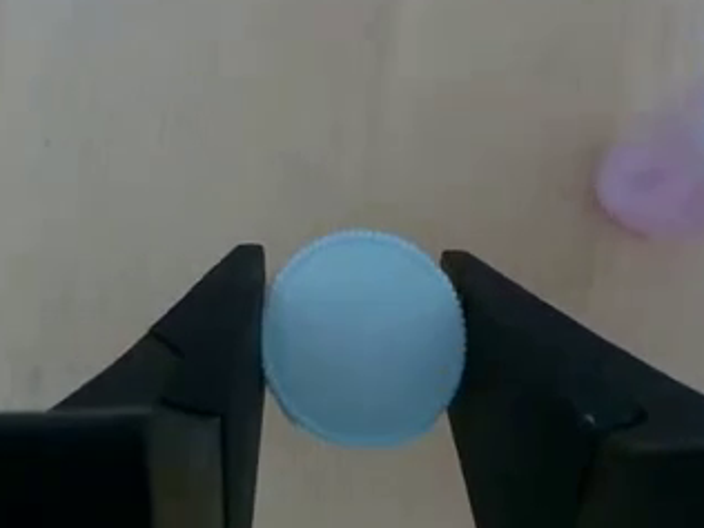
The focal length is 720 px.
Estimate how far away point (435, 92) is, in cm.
15.8
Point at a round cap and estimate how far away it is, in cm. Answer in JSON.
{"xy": [364, 324], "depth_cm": 9.0}
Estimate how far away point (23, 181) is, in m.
0.16
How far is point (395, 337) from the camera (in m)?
0.09
